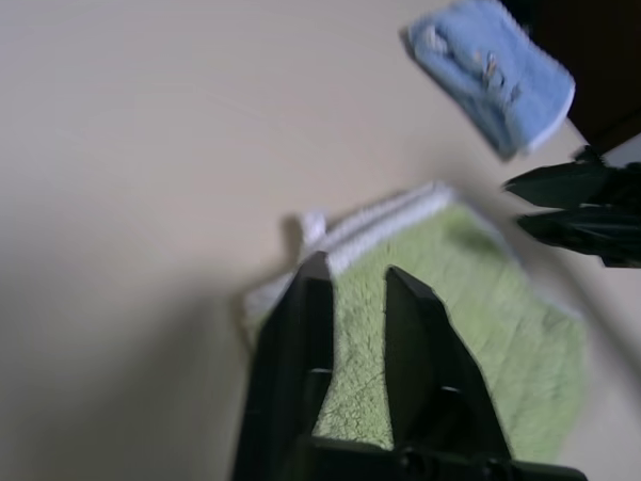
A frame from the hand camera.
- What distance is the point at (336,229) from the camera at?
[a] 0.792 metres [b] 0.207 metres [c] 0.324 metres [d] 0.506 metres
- b
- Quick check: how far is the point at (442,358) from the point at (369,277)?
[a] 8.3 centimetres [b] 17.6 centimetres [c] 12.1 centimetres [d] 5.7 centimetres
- c
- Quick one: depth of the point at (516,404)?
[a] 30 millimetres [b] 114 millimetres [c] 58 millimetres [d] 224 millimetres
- d
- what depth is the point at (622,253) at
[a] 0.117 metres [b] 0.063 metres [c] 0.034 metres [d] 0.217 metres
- d
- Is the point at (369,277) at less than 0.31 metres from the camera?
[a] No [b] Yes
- b
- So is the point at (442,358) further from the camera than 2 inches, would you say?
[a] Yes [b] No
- a
